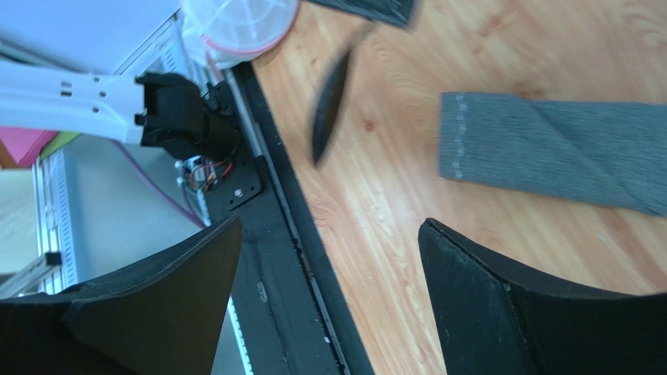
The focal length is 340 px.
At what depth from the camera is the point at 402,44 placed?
1.327ft

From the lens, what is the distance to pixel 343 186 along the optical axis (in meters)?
0.412

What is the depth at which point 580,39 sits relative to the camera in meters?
0.319

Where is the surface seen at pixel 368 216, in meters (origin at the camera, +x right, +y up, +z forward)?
(0.045, -0.035, 0.390)

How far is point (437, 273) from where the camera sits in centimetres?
12.2

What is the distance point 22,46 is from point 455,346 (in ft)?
2.662

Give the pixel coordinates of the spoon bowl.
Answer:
(329, 105)

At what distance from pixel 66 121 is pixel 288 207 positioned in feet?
0.843

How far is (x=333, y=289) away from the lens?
40.3cm

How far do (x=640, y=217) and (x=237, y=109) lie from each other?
482mm

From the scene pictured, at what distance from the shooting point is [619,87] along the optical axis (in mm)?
300

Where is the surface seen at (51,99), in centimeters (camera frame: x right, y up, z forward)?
(-26.5, 8.3, 31.7)

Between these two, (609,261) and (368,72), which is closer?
(609,261)

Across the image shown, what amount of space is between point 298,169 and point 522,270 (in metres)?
0.373

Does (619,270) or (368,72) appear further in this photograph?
(368,72)

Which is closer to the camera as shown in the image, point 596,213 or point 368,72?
point 596,213

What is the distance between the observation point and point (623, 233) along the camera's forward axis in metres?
0.283

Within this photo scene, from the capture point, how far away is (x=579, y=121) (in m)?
0.290
